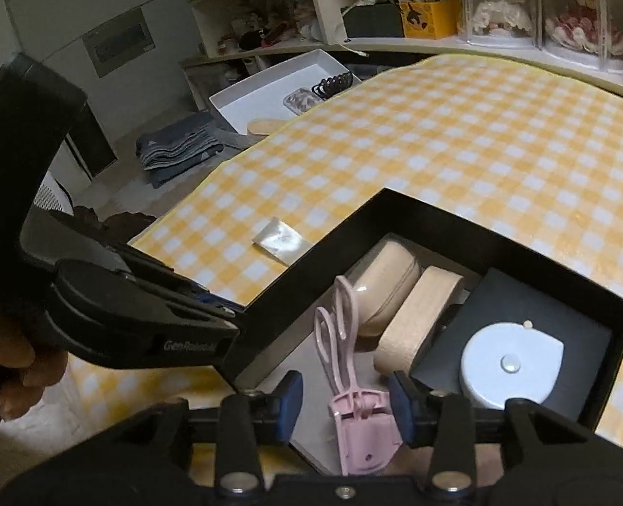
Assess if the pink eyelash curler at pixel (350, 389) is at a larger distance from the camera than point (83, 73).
No
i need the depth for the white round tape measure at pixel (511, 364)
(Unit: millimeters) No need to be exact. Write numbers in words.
One hundred fifty-five millimetres
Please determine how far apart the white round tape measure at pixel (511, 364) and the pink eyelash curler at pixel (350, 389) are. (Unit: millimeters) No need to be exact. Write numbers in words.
Ninety-six millimetres
